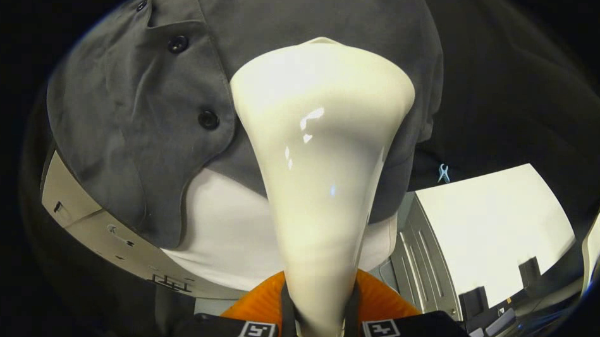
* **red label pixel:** Not found
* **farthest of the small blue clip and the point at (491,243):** small blue clip
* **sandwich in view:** NO
